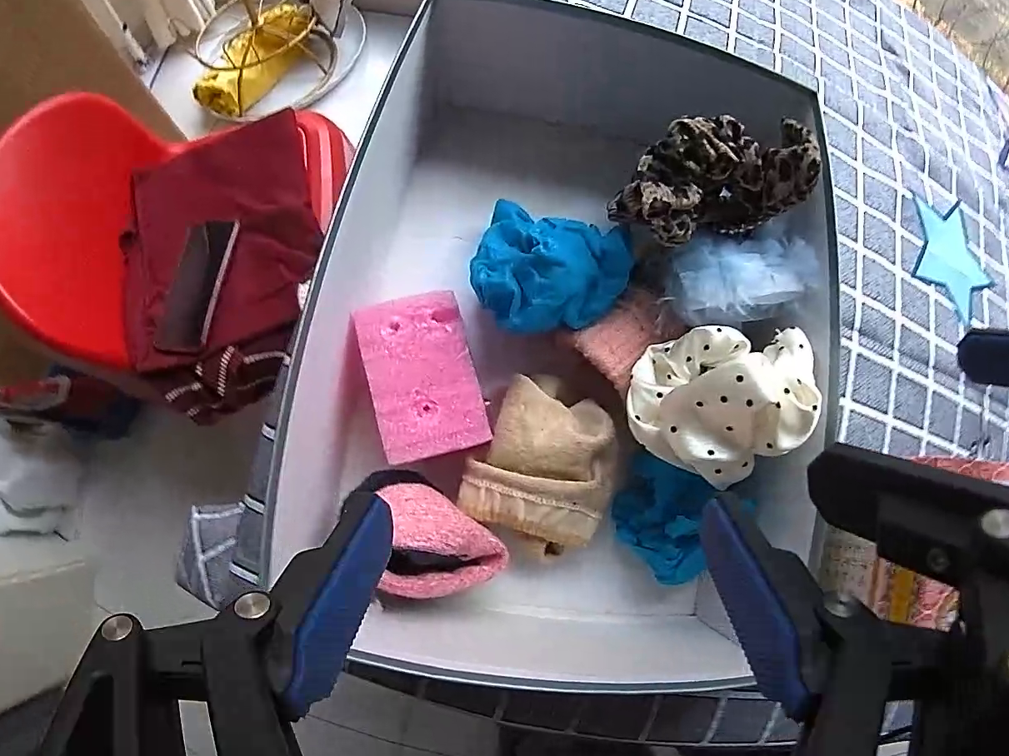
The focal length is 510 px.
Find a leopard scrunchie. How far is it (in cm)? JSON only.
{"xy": [716, 176], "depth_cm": 18.5}
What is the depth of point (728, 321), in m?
0.213
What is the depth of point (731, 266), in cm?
20.9
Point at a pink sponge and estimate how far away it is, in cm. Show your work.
Pixel: (420, 384)
Endpoints: (368, 391), (473, 363)
Apparent size = √((473 - 368)² + (391 - 363)²) = 109 px
Physical size ≈ 4.6 cm
Depth = focal length × physical size / apparent size = 510 × 4.6 / 109 = 21.5 cm
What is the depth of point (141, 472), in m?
0.692
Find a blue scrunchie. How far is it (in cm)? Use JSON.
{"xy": [550, 275], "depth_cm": 19.5}
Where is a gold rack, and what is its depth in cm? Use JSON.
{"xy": [252, 7], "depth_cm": 66.5}
